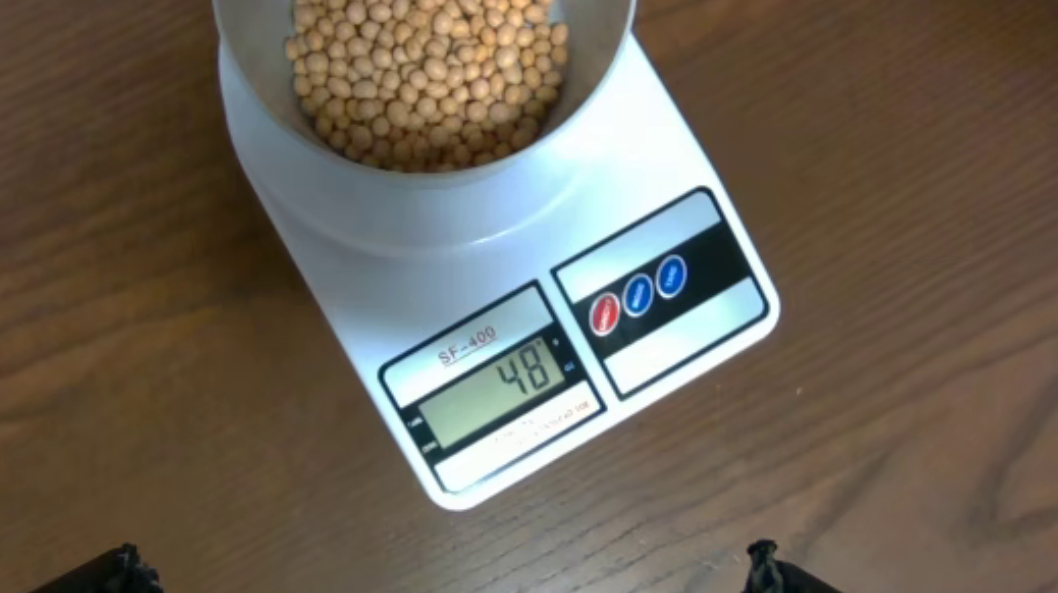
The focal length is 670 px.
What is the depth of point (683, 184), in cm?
24.6
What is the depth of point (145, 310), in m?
0.262
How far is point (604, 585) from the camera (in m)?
0.257
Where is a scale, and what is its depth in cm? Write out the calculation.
Position in the image: (539, 290)
Edge pixels: (315, 294), (669, 97)
Apparent size = √((669 - 315)² + (294 - 97)²) = 405 px
Physical size ≈ 15.1 cm
Depth = focal length · physical size / apparent size = 670 · 15.1 / 405 = 25.0 cm
